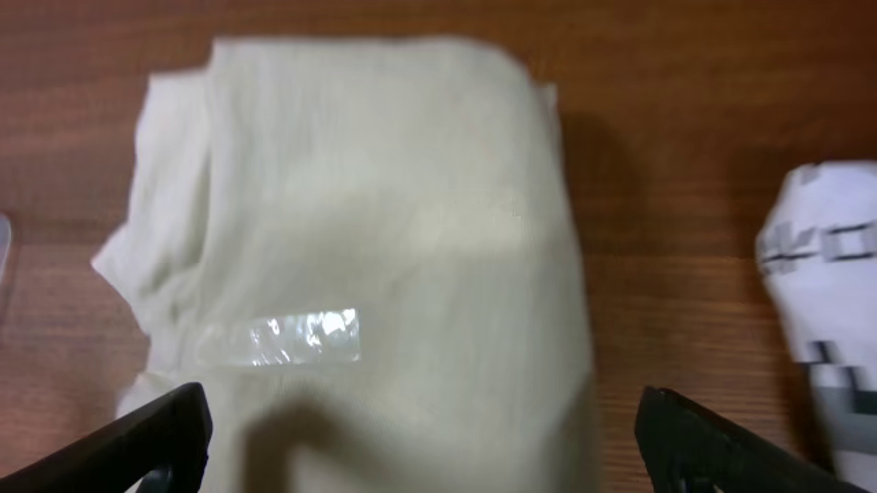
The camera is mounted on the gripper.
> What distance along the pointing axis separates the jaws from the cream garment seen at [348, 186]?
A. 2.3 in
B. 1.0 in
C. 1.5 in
C. 1.5 in
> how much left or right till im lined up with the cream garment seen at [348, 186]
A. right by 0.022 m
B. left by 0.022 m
B. left by 0.022 m
